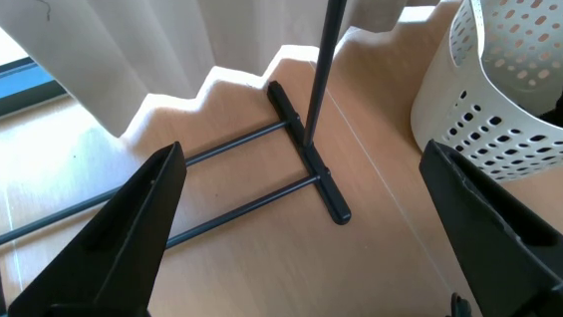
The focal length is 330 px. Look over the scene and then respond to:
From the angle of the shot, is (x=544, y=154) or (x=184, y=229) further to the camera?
(x=184, y=229)

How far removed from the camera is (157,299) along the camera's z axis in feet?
2.216

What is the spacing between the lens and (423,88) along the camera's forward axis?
757 millimetres

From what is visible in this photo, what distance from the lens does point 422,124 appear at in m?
0.774

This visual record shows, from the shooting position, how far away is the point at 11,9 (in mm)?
468

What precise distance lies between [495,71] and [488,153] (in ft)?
1.161

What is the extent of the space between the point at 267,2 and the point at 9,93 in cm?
68.1

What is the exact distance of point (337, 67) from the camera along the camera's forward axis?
0.934 metres

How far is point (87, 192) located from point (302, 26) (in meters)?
0.672

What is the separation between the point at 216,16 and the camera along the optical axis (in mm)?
706

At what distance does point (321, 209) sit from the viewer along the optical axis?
76.6 cm

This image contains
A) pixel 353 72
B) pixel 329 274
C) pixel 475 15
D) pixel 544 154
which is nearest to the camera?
pixel 475 15

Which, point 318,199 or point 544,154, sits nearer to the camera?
point 544,154

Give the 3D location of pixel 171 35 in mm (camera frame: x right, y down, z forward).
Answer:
(-219, -245, 651)

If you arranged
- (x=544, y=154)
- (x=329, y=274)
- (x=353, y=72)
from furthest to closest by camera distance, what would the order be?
(x=353, y=72) > (x=329, y=274) > (x=544, y=154)

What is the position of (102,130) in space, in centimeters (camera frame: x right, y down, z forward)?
(-46.3, -7.3, 83.3)

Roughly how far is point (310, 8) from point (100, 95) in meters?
0.518

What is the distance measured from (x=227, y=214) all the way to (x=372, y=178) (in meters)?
0.361

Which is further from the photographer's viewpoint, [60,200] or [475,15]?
[60,200]

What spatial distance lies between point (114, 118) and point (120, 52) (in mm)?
151

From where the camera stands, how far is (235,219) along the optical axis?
2.468 feet

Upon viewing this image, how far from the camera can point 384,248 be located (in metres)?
0.732

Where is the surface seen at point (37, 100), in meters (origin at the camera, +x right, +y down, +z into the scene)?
(-0.644, -0.154, 0.851)
